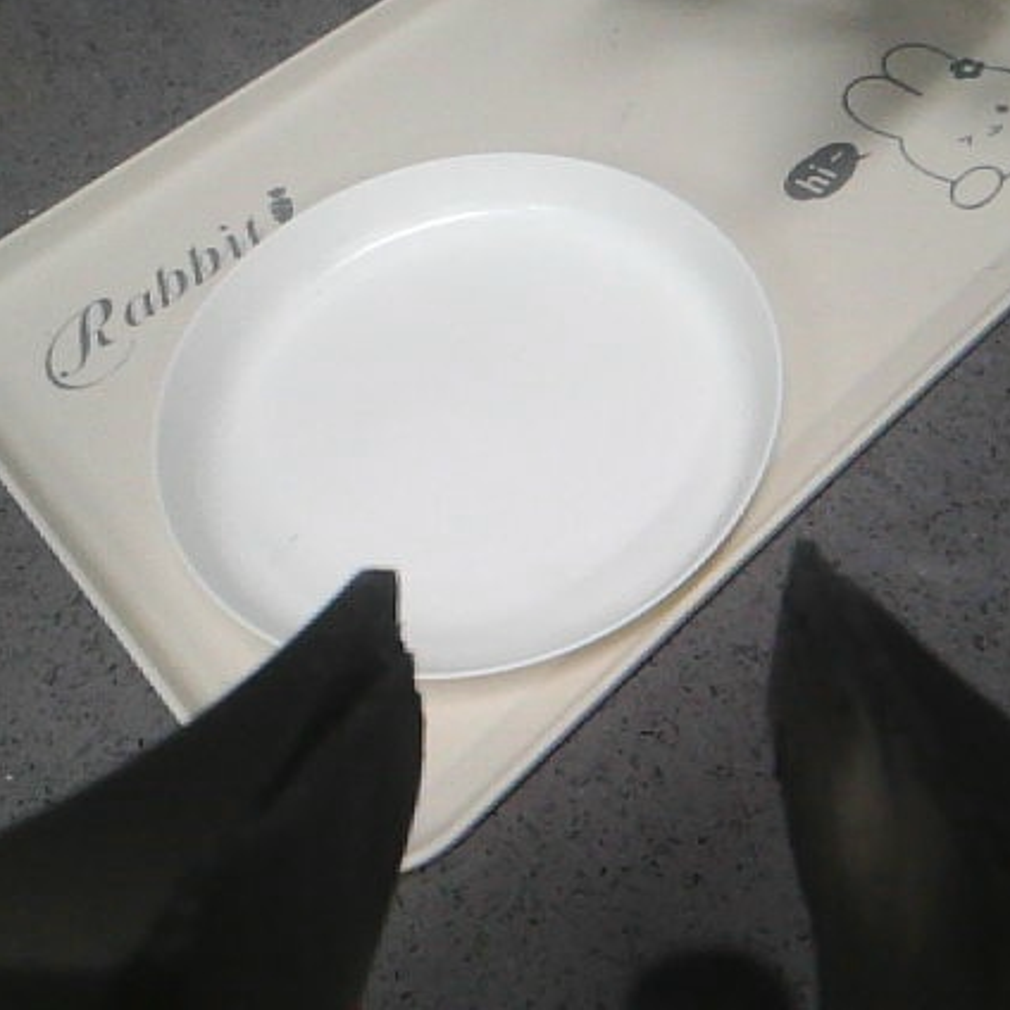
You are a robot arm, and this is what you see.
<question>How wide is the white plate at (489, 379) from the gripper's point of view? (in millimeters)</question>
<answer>183 mm</answer>
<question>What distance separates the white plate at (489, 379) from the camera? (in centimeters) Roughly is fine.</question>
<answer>36 cm</answer>
